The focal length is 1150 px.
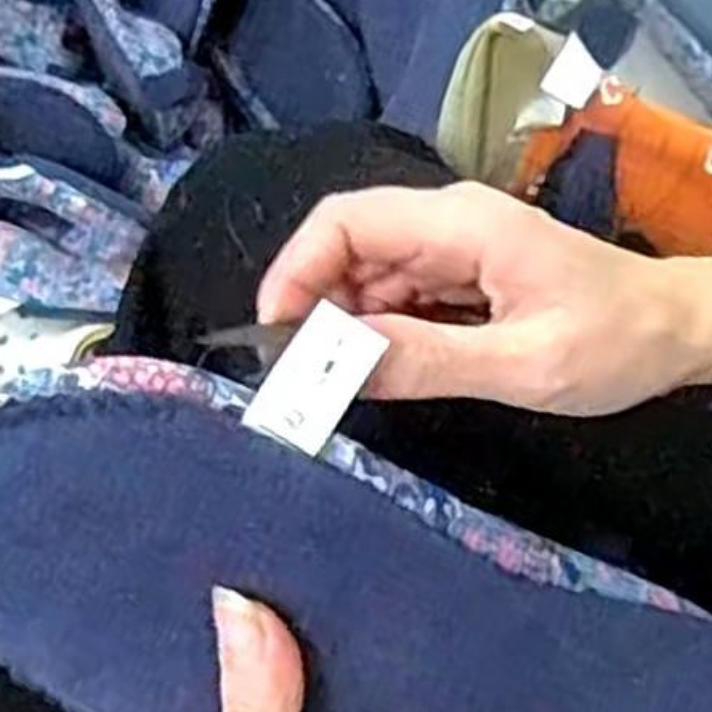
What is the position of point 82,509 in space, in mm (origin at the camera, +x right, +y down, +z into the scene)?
(-65, 36, 277)

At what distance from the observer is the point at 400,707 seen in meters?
0.314

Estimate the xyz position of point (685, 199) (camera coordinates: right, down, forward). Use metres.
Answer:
(0.146, -0.070, 0.511)

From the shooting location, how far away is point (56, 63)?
90.7 centimetres

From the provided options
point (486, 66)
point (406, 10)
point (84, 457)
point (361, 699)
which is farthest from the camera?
point (406, 10)

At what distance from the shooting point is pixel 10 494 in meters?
0.273

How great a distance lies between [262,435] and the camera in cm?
27.9

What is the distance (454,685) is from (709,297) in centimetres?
13.0

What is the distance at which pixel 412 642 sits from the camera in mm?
310

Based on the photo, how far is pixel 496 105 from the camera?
49.4cm

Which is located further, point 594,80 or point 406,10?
point 406,10

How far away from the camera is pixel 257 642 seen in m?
0.288

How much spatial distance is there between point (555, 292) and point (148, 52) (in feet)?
2.035

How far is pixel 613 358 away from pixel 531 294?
2.8 centimetres

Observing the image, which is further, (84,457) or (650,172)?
(650,172)

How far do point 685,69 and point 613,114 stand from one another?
487 mm

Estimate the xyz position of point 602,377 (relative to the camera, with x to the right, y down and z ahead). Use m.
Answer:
(0.065, 0.005, 0.310)

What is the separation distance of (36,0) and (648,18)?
1.651 feet

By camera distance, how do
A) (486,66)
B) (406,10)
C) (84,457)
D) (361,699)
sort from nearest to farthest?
(84,457)
(361,699)
(486,66)
(406,10)

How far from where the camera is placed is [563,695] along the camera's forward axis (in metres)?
0.330

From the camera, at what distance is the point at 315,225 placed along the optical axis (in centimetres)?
31.3

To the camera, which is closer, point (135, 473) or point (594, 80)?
point (135, 473)

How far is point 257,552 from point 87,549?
0.042 m
